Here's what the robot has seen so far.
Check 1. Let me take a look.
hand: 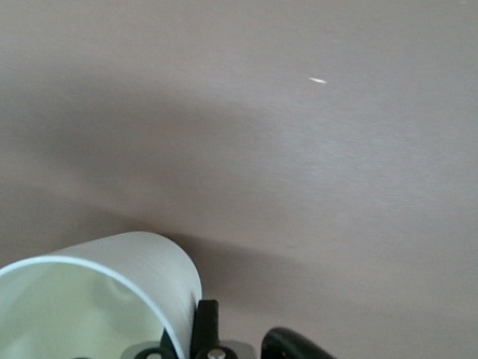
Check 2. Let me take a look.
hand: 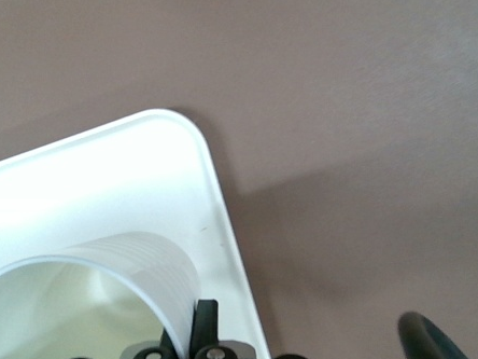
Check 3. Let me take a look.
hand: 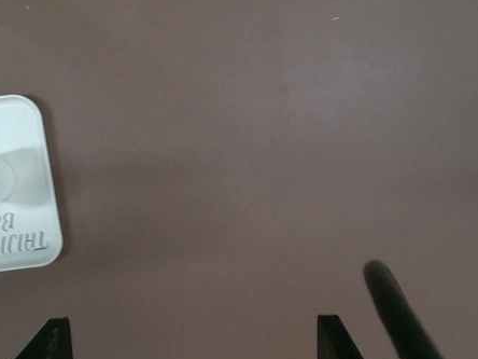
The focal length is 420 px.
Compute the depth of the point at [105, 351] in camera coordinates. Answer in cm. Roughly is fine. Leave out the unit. 56
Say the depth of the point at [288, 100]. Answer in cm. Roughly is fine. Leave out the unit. 53
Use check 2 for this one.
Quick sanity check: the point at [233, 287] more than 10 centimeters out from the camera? yes
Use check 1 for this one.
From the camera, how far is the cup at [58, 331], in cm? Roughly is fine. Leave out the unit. 16
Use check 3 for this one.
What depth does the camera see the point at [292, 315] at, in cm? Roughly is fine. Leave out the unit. 57
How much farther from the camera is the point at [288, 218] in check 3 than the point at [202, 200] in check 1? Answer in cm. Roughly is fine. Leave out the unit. 34
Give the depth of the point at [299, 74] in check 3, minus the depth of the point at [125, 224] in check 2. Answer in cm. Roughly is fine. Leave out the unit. 26
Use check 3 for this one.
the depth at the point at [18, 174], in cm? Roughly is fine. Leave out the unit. 52
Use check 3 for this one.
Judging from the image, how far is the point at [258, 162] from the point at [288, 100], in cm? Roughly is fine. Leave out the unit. 9
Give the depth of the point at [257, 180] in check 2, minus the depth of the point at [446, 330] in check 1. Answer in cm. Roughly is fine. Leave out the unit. 4
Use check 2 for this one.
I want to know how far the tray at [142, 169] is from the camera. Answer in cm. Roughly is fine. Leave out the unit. 26
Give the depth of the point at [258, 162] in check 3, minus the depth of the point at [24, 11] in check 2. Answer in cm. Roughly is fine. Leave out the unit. 27
